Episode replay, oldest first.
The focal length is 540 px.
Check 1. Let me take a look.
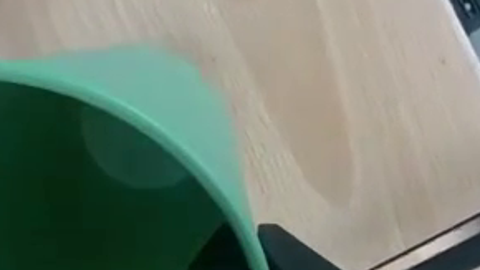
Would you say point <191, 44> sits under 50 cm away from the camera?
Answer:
Yes.
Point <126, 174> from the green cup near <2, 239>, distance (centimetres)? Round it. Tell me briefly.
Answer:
Roughly 5 cm.
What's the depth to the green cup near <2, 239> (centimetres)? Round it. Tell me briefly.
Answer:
14 cm, roughly.
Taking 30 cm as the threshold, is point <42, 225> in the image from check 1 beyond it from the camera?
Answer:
No.
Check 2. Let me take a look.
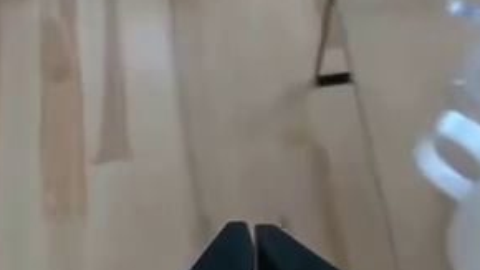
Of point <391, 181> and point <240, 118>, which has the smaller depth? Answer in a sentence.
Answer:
Point <391, 181> is closer to the camera.
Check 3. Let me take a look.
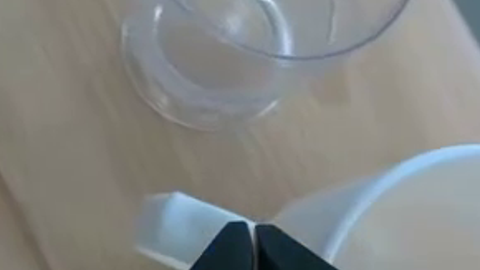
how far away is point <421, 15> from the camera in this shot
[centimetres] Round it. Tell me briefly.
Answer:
Estimated at 24 cm.
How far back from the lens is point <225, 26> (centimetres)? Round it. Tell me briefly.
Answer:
Estimated at 21 cm.
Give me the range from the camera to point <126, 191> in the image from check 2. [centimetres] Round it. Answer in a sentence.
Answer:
Point <126, 191> in the image from check 2 sits about 48 cm away.
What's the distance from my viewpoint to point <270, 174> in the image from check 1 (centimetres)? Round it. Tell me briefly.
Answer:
Looks like 20 cm.
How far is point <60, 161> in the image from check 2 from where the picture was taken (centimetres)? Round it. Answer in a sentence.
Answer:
I'd estimate 50 cm.
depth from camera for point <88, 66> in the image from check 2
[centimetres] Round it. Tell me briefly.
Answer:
53 cm, roughly.
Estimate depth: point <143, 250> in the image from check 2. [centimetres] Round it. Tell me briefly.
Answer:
Looks like 46 cm.
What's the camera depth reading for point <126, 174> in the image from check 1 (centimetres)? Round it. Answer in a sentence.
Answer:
The camera is 18 cm from point <126, 174> in the image from check 1.
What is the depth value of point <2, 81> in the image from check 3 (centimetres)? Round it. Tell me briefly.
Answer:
About 19 cm.
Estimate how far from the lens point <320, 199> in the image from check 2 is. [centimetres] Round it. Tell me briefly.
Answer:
Depth: 47 cm.
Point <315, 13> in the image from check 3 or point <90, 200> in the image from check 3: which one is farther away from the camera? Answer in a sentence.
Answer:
Point <315, 13> in the image from check 3 is deeper.
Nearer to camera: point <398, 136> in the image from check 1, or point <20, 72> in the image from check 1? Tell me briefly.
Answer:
Point <20, 72> in the image from check 1, it seems.
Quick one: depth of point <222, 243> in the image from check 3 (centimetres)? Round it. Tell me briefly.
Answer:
Roughly 9 cm from the viewpoint.
